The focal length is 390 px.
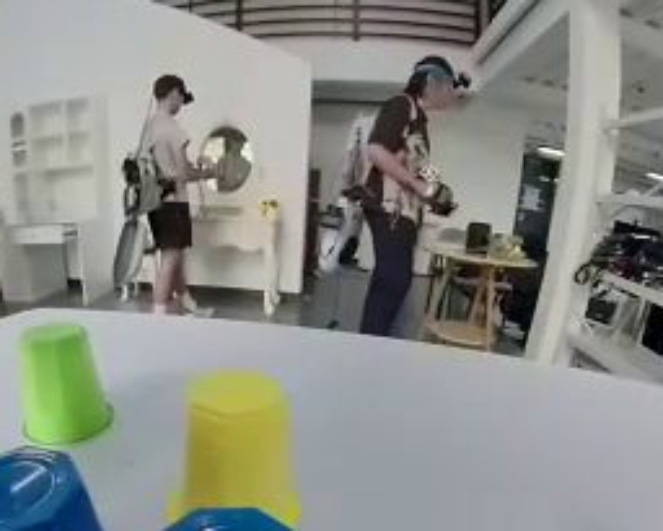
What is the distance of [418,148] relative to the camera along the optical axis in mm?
2020

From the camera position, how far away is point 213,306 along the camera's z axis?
10.683 feet

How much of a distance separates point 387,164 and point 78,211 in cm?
293.5

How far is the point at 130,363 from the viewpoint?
363mm

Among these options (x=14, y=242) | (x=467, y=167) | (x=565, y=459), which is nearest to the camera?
(x=565, y=459)

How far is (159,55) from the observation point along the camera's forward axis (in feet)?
10.729

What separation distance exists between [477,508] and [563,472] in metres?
0.104

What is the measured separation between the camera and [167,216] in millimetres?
2349

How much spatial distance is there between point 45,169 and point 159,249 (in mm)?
2021

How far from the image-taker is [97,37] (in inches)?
125.35

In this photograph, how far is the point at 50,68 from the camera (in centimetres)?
318.4

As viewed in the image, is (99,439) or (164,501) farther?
(99,439)

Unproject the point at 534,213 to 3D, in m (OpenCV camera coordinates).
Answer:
(3.141, -0.884, 6.213)

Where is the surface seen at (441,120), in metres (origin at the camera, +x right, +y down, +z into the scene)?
(1.578, -2.065, 5.799)

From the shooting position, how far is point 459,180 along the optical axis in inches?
234.16

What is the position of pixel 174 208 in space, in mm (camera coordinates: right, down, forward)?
(-949, -386, 2364)

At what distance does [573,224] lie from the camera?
2495mm

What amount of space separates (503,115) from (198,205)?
467.4 cm

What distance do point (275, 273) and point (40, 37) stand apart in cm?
332.5

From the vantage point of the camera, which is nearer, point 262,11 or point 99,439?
point 99,439

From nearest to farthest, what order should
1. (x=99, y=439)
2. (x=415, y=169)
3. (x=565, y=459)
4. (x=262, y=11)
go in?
1. (x=99, y=439)
2. (x=565, y=459)
3. (x=415, y=169)
4. (x=262, y=11)

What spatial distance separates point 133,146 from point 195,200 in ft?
2.592

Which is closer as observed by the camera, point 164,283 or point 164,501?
point 164,501
